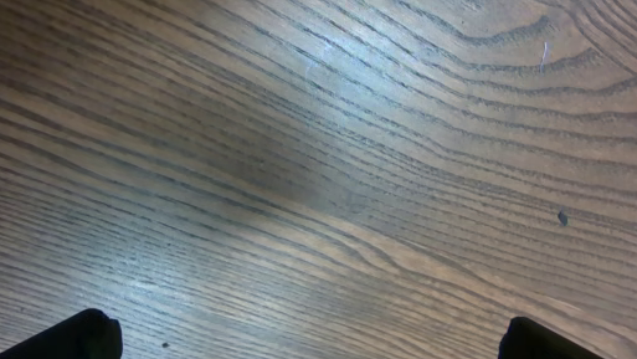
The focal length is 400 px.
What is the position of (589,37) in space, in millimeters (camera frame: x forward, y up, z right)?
(190, 65, 125)

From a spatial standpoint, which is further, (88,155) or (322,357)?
(322,357)

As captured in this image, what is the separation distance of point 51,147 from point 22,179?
0.74 inches

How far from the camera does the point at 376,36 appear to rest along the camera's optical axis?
17.1 centimetres

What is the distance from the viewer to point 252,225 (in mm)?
188

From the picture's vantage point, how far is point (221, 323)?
0.663 feet

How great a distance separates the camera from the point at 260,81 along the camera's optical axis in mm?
168

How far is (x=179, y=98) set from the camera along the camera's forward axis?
0.164 m

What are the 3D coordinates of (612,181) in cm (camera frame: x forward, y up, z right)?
(21.9, -0.1, 15.8)

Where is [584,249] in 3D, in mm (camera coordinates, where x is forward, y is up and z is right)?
(231, -40, 151)

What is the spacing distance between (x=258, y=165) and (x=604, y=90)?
0.563 feet

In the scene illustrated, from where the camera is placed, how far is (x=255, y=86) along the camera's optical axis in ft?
0.552

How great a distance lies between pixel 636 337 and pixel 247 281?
10.16 inches

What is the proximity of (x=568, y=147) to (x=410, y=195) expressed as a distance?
86 millimetres

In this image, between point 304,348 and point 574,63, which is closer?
point 574,63

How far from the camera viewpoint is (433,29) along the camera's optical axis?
175mm

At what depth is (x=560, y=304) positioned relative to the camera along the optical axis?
0.242 metres

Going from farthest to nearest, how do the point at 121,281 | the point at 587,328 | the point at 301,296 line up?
1. the point at 587,328
2. the point at 301,296
3. the point at 121,281

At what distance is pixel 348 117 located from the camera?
18.0 cm

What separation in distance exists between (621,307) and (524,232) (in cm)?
9.9

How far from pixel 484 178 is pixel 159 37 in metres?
0.162

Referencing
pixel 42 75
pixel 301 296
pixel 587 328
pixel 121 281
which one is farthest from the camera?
pixel 587 328

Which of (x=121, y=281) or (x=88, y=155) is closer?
(x=88, y=155)
